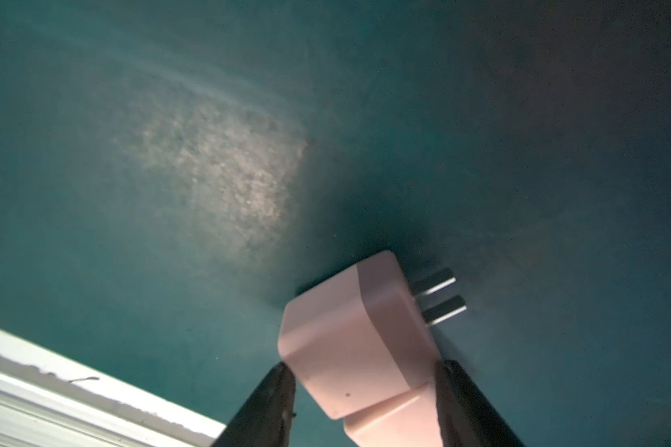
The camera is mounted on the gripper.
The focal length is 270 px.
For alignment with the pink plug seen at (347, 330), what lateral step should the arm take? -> left by 3 mm
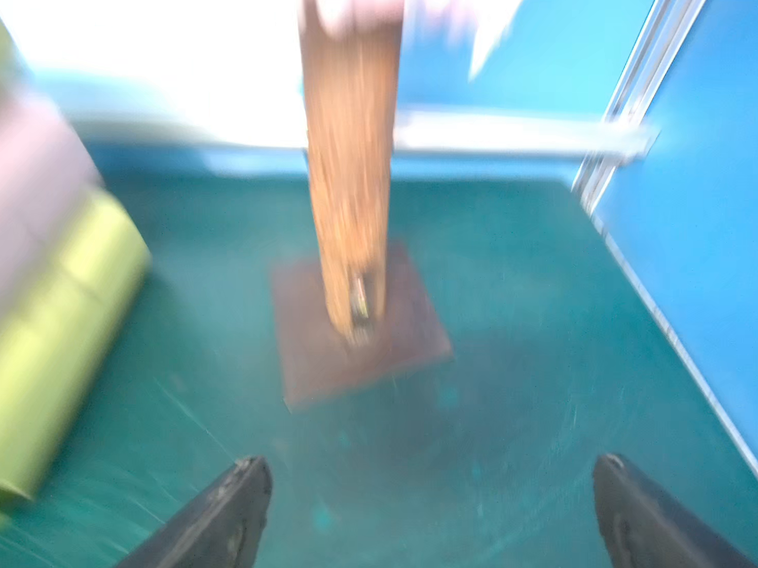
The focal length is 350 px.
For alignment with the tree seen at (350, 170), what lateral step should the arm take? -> left by 42 mm
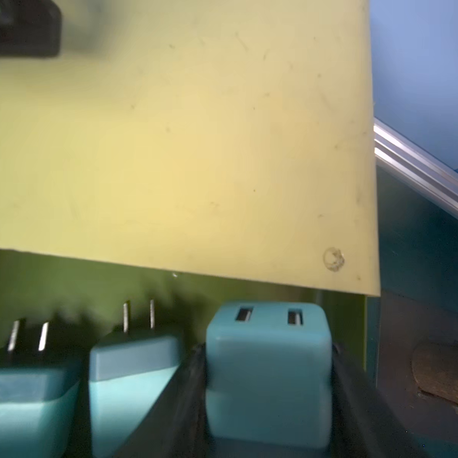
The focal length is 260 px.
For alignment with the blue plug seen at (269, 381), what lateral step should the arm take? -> right by 4 mm
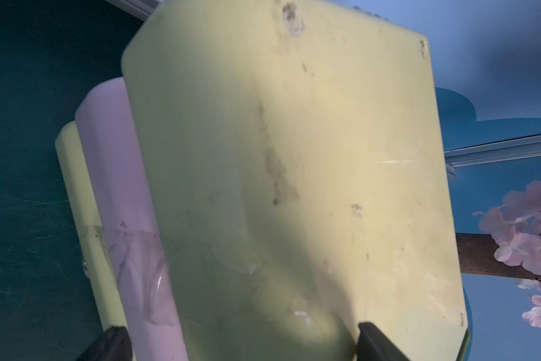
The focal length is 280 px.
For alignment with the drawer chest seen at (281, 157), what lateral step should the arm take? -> right by 11 mm
